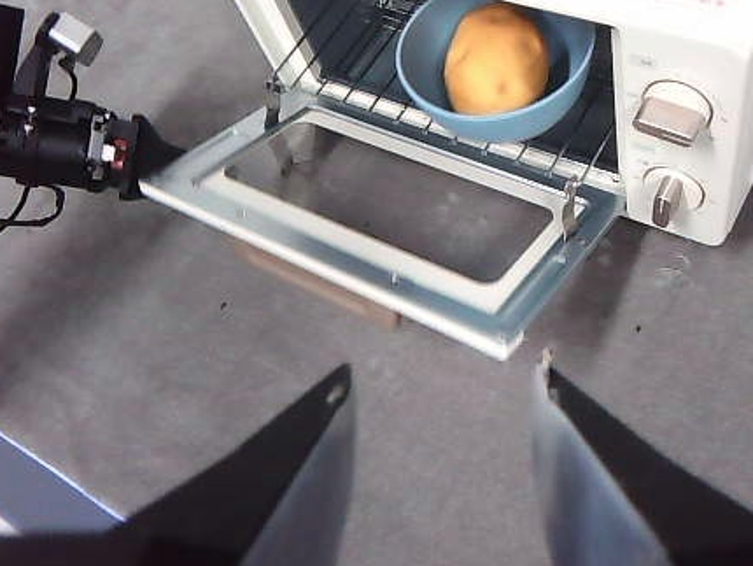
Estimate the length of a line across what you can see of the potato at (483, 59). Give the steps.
Actual span ≈ 6.3 cm
Endpoints: (445, 59), (548, 59)
Span in the image = 548 - 445 = 103 px
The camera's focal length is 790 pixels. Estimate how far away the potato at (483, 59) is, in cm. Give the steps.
Depth = focal length × actual span / span in the image = 790 × 6.3 / 103 = 48.3 cm
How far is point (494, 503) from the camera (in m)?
0.474
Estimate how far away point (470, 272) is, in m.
0.564
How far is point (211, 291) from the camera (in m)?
0.602
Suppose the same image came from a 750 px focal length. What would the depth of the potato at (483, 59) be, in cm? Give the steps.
Depth = focal length × actual span / span in the image = 750 × 6.3 / 103 = 45.9 cm
